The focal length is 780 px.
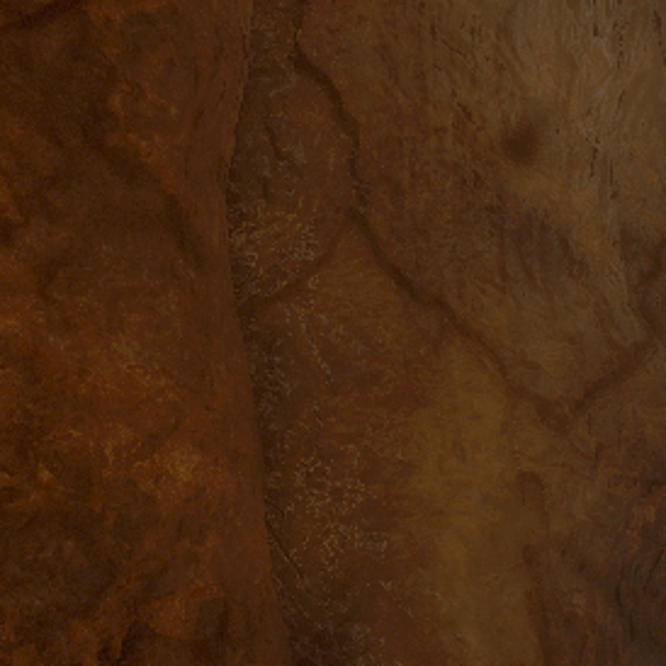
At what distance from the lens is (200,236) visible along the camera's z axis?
213 cm

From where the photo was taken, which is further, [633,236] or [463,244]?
[633,236]

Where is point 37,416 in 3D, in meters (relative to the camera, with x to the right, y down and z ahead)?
(-0.64, 0.18, 1.60)

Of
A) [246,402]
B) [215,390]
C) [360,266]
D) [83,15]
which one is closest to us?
[83,15]

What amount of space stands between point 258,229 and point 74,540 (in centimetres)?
143

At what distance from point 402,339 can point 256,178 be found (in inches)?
29.6

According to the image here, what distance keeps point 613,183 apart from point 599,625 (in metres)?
2.03

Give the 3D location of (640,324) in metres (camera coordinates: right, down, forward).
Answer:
(1.26, -0.03, 3.51)

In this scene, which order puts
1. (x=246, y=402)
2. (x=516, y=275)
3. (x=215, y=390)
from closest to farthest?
1. (x=215, y=390)
2. (x=246, y=402)
3. (x=516, y=275)

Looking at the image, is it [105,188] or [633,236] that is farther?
[633,236]

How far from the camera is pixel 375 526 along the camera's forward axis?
2.64 m

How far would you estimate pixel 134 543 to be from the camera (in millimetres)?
1747

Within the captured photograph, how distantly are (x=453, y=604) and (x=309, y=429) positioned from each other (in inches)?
29.1

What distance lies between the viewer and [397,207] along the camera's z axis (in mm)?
2758

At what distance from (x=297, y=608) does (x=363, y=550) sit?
309mm

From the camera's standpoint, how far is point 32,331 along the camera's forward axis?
1.63 metres

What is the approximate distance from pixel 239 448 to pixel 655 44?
2928mm

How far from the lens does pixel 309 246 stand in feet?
8.90

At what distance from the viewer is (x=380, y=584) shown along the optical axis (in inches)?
102

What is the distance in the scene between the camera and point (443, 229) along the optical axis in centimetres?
287

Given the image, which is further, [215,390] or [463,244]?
[463,244]

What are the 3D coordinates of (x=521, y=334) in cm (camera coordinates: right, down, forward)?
(67, 1, 302)

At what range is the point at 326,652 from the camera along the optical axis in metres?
2.58
